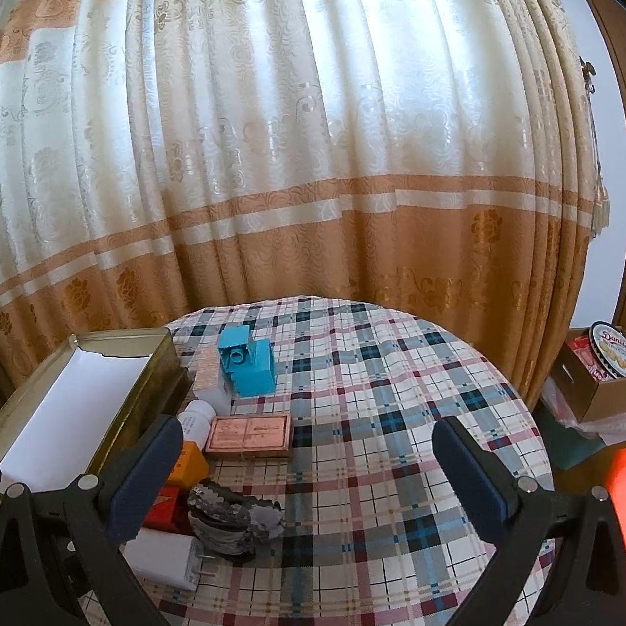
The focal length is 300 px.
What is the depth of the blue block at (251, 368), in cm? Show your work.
Actual size ~ 3.9 cm
Edges: (237, 370), (274, 365)
Size in pixels = sqrt((274 - 237)**2 + (370 - 365)**2) = 37 px
Depth = focal length * actual size / size in pixels = 300 * 3.9 / 37 = 31.6 cm
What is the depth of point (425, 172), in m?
0.498
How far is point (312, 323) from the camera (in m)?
0.426
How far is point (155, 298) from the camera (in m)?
0.629
